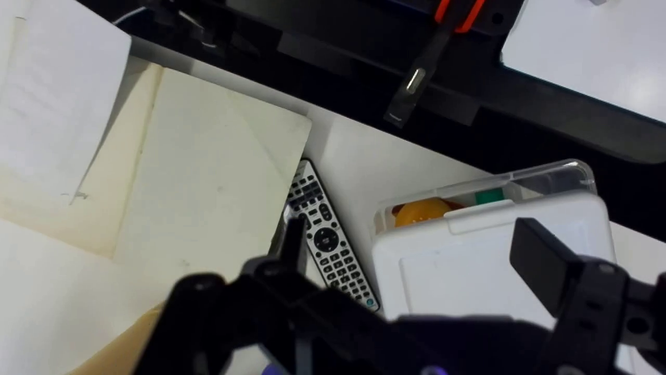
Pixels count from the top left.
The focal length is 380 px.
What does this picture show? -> A robot gripper's view of a white surface with an open book or folder, a remote control, and a clear container with a white lid.
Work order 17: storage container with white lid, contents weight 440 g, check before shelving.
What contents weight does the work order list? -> The work order lists a contents weight of 440 g.
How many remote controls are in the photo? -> There is one remote control.
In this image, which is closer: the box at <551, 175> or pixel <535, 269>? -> pixel <535, 269>
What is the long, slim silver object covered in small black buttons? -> A remote control
